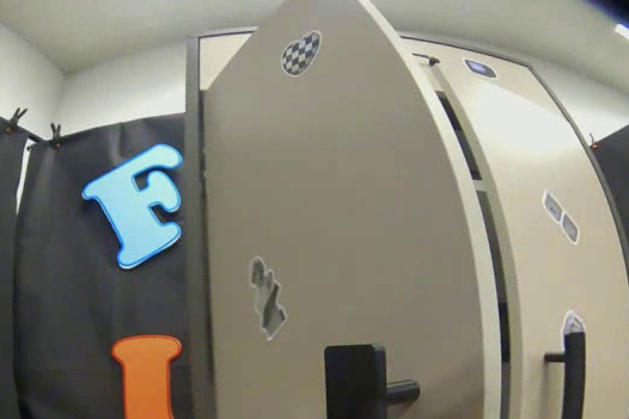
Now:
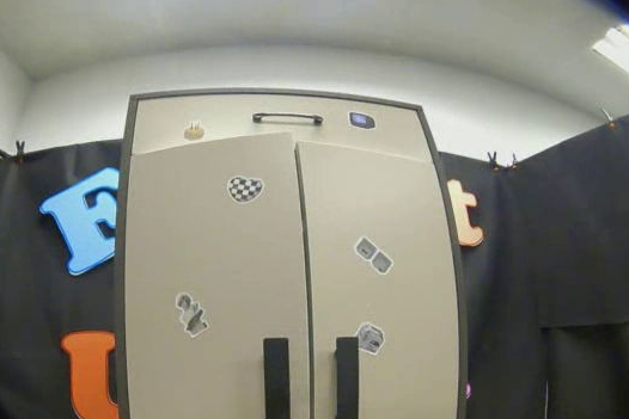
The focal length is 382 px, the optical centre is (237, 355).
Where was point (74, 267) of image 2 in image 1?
[126, 260]
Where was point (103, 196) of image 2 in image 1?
[156, 176]
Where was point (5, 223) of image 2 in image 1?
[41, 212]
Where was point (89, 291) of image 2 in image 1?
[144, 287]
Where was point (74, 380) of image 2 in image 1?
[129, 395]
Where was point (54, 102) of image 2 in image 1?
[91, 91]
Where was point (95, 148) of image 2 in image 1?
[142, 125]
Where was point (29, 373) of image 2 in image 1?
[74, 386]
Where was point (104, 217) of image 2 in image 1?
[159, 200]
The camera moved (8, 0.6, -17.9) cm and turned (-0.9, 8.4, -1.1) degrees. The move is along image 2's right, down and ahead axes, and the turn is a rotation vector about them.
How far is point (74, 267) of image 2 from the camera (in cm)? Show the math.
In image 1: (126, 260)
Lens distortion: too large to triangulate
Depth by eye: about 96.0 cm
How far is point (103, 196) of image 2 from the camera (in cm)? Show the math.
In image 1: (156, 176)
Lens distortion: too large to triangulate
Depth by eye: about 94.9 cm
